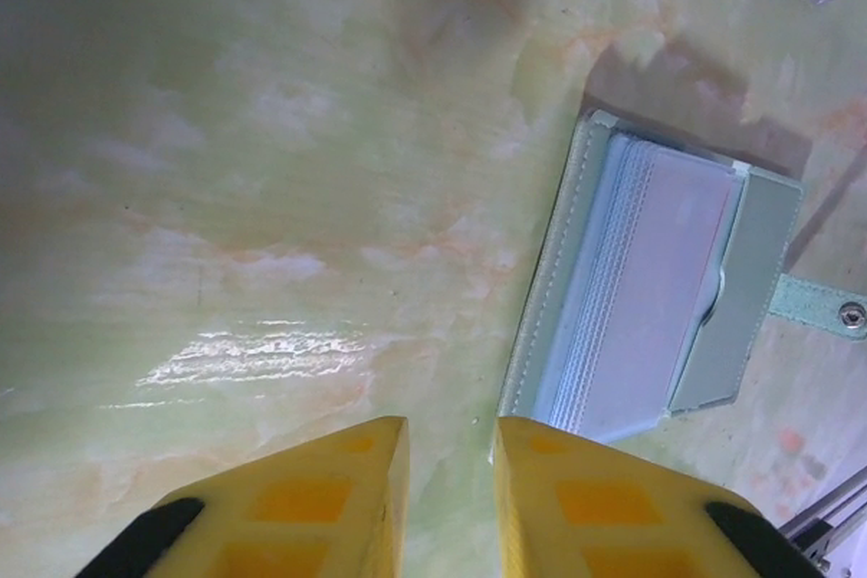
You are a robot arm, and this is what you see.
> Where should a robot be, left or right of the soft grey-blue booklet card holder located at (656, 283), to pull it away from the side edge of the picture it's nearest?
left
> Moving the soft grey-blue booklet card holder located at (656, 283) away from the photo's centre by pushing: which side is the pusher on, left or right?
left
